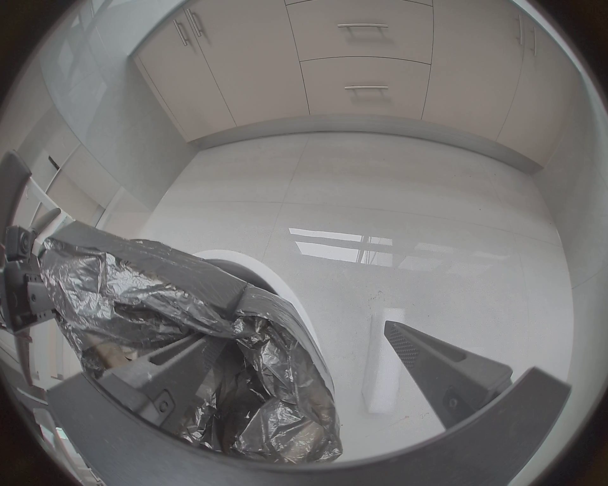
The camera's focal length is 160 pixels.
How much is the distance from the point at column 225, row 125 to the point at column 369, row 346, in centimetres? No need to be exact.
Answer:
104 centimetres
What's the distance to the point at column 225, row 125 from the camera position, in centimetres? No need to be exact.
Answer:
68 centimetres
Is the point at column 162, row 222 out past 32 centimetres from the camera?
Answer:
yes
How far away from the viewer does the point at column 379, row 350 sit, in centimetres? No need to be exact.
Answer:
28 centimetres
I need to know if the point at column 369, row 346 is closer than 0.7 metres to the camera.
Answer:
yes
